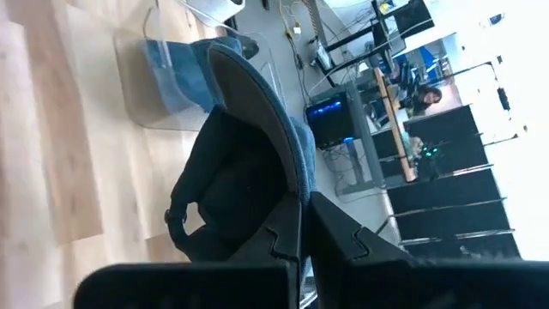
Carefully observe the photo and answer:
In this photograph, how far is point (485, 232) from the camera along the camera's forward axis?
410.4 cm

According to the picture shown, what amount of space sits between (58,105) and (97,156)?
0.215 feet

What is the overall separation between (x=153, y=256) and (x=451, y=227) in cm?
499.2

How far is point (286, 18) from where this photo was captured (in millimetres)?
3359

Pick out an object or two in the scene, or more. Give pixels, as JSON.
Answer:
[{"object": "crown", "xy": [227, 197]}]

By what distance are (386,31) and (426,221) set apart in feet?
9.937

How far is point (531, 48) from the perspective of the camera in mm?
3942

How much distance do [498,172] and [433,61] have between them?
2020 millimetres

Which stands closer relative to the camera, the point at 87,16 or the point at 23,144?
the point at 23,144

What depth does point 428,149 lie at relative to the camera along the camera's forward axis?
312.1cm

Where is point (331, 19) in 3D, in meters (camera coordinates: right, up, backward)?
(0.840, 2.214, -4.537)

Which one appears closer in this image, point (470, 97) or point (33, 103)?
point (33, 103)

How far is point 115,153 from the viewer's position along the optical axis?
33.4cm

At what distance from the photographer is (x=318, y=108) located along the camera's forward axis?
3094 millimetres

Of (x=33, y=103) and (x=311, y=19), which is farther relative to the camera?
(x=311, y=19)

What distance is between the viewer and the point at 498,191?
405.6cm

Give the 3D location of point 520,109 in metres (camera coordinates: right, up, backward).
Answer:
(3.475, 0.656, -3.992)

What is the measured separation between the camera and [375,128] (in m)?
3.113
